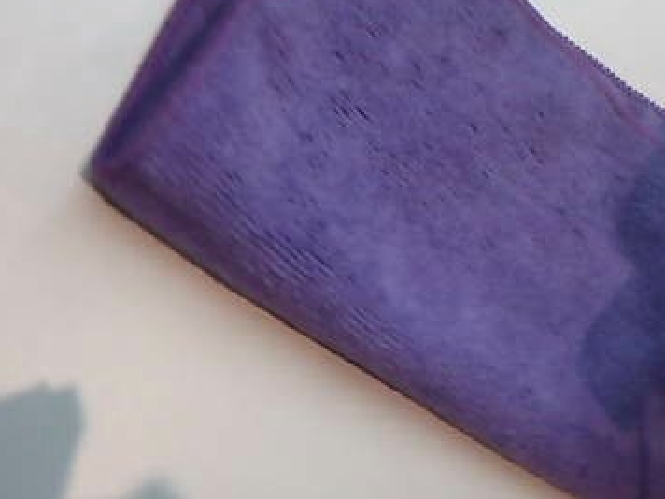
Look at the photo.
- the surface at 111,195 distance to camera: 9.2 in
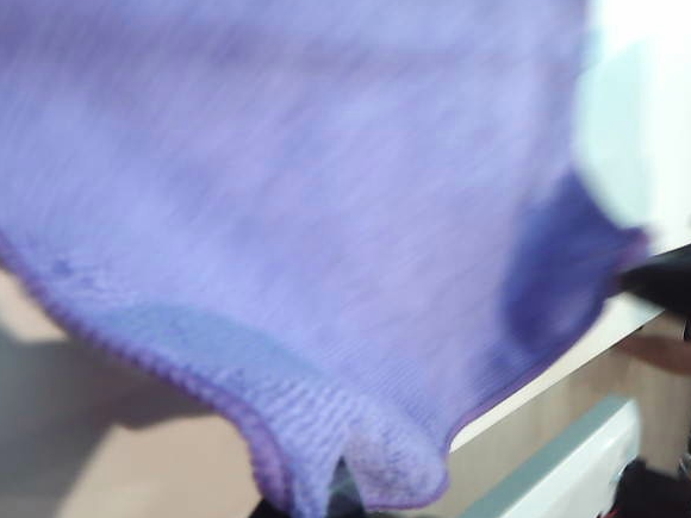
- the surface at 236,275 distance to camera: 5.9 in
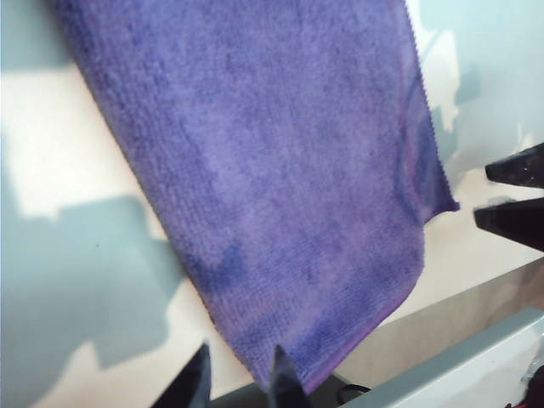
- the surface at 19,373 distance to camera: 5.1 in
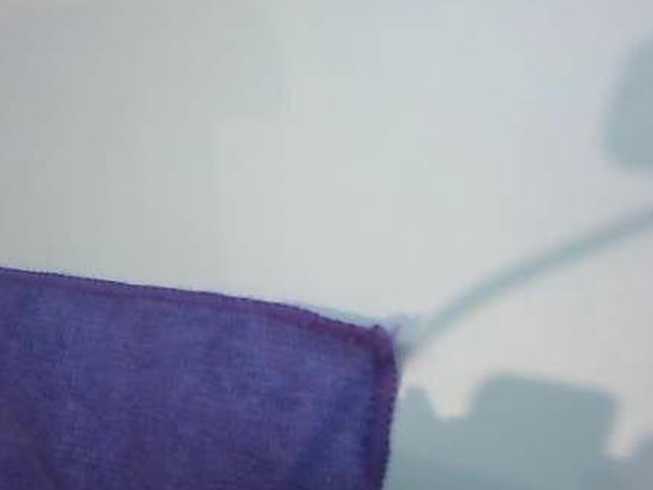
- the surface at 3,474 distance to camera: 7.8 in
